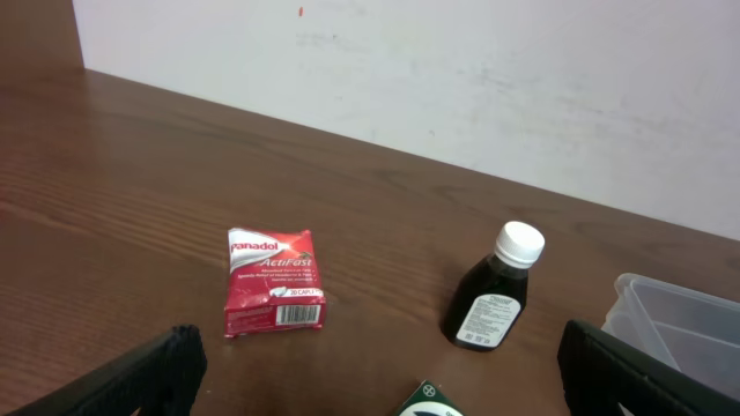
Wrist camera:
The white cap: nearer than 4 inches to the end effector's fingertips? -> no
Left/right offset of the bottle with respect to the end effector? No need to be exact. -> right: 3 inches
Do we move right or left to line up with the red box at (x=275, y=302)? -> left
Robot self-check: advance 3.3 inches in gripper direction; still short of the bottle? -> yes
